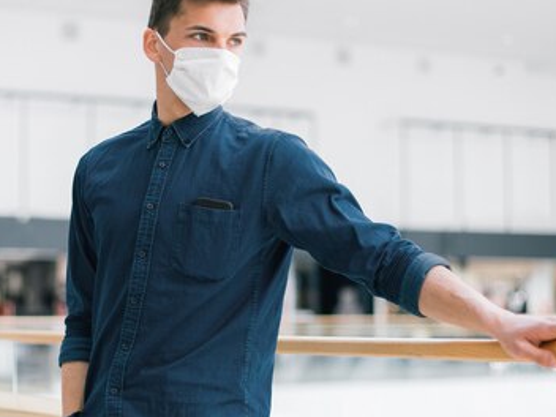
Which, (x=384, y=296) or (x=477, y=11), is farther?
(x=477, y=11)

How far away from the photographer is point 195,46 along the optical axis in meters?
2.36

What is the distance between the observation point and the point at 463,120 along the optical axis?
28821 mm

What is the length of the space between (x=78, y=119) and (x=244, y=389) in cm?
2312

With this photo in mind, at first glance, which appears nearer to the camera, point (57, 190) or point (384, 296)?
point (384, 296)

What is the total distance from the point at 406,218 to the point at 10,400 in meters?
24.0

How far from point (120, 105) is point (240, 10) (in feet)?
75.6

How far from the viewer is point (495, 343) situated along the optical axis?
2040 millimetres

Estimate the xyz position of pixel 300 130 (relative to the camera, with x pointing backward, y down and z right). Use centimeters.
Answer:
(-2665, -173, 51)

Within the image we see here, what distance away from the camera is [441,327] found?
22.1 metres

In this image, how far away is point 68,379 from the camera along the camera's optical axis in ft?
7.95

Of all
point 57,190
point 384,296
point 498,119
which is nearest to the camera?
point 384,296

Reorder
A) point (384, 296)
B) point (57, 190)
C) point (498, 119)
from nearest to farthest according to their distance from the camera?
point (384, 296)
point (57, 190)
point (498, 119)

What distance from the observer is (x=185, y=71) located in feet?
7.70

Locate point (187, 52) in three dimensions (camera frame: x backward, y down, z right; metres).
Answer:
(-2.35, -0.31, -0.18)

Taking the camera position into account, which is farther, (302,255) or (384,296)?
(302,255)

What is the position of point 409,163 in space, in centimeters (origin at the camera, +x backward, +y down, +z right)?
(-2794, -104, 305)

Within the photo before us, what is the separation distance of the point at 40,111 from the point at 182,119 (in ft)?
74.4

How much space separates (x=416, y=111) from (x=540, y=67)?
409 centimetres

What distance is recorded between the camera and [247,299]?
2.25m

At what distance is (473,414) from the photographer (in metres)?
13.2

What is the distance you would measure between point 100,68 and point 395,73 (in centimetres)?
709

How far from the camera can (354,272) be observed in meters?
2.12
